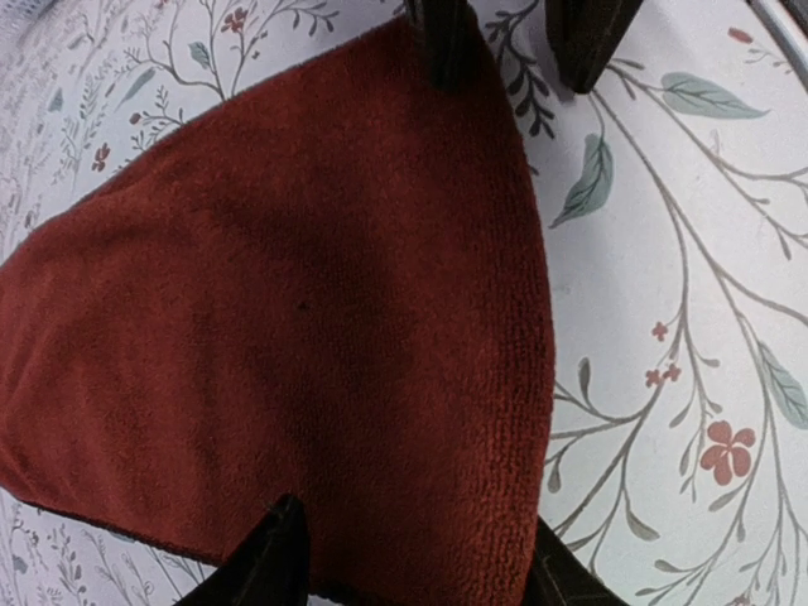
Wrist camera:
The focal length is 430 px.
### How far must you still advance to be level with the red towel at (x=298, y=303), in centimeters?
3.6

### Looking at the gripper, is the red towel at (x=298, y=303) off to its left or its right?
left

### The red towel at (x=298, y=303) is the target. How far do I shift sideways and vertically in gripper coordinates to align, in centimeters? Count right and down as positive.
(-2.7, -3.8)

